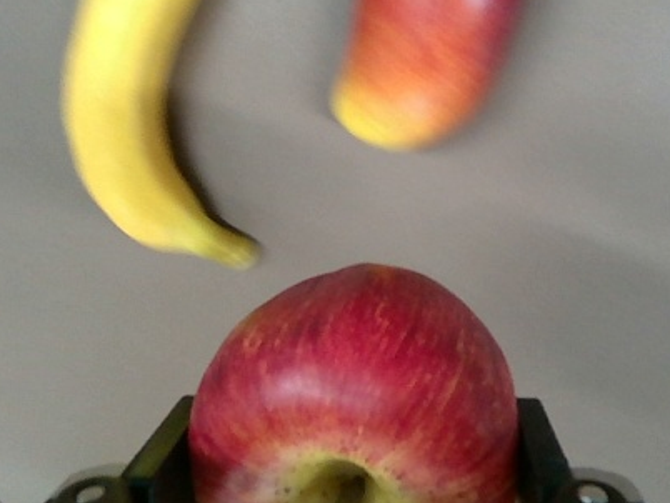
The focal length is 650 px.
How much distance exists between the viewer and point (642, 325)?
12.38 inches

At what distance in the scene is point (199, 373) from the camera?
1.242 feet

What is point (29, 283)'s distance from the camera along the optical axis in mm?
382

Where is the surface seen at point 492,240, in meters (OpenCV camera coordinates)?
(0.078, -0.005, 0.316)

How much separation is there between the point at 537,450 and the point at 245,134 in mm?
236

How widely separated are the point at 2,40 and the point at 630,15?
30.6cm

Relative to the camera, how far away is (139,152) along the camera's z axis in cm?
30.5

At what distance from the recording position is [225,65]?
316mm

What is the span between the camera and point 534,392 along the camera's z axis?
0.34 meters

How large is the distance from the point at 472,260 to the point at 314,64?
0.408ft

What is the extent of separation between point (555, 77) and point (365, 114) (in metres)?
0.09

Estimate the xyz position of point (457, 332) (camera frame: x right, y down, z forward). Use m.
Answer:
(0.025, 0.017, 0.133)

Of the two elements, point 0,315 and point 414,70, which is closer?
point 414,70

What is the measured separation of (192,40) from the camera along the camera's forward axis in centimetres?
31.5

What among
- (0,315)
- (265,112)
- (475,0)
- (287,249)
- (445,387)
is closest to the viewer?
(445,387)

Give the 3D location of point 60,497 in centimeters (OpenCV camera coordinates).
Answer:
(-4.7, 4.2, 12.0)

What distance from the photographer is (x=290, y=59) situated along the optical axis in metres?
0.31

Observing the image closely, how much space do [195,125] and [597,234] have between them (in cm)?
20.7

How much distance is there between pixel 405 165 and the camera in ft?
1.03

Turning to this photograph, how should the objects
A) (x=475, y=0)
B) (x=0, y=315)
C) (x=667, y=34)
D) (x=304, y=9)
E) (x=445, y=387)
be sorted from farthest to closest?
(x=0, y=315) > (x=304, y=9) > (x=667, y=34) > (x=475, y=0) > (x=445, y=387)

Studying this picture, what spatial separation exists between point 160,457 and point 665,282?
0.859 ft

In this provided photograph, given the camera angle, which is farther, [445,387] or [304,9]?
[304,9]

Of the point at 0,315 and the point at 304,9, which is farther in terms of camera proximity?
the point at 0,315
